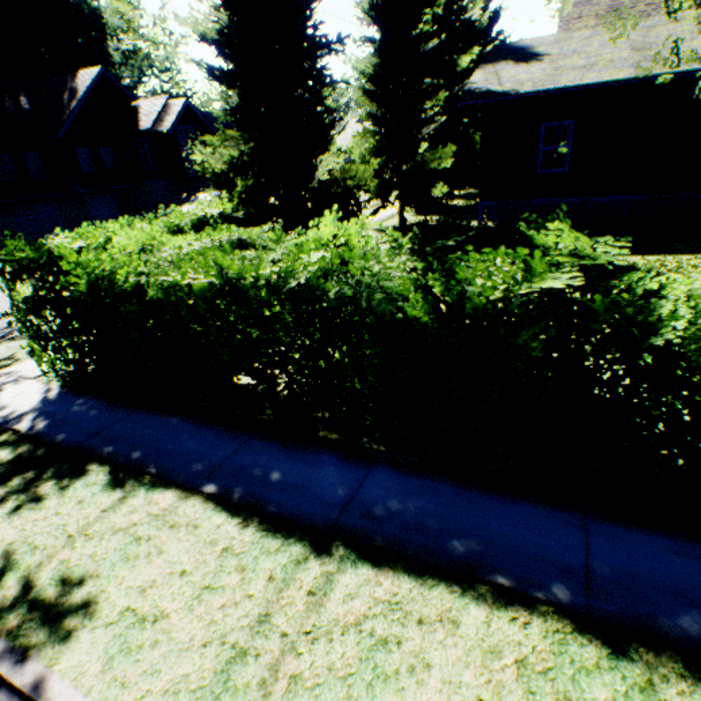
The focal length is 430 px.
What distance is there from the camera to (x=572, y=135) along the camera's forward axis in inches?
599

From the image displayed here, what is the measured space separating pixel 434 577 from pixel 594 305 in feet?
8.69

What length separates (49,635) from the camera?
11.3 feet

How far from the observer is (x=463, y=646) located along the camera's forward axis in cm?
306

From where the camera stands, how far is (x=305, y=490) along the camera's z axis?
472 centimetres

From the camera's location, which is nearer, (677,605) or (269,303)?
(677,605)

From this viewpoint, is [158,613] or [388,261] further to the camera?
[388,261]

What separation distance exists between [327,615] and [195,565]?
1.39m

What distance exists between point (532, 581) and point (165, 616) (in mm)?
3068

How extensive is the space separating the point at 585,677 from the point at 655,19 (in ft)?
72.5

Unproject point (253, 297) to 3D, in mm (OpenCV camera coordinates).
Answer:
(-1098, -580, 4920)

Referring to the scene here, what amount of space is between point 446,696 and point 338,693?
2.40ft

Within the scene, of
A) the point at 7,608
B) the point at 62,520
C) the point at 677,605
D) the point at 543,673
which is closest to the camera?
the point at 543,673

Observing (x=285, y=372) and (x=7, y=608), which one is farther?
(x=285, y=372)

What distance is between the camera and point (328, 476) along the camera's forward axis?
4.90 meters

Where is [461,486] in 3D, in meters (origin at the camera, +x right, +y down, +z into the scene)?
(1.19, 1.47, 4.55)

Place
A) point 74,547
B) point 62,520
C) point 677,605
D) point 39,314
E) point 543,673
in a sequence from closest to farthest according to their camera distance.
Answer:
point 543,673 → point 677,605 → point 74,547 → point 62,520 → point 39,314

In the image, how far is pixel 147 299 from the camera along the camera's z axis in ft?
18.6

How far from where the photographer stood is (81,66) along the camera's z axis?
47181 mm

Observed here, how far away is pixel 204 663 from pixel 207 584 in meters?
0.70

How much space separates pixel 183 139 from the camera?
126ft

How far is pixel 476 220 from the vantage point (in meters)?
19.5

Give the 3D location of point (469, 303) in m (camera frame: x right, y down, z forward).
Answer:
(1.05, -0.41, 3.85)
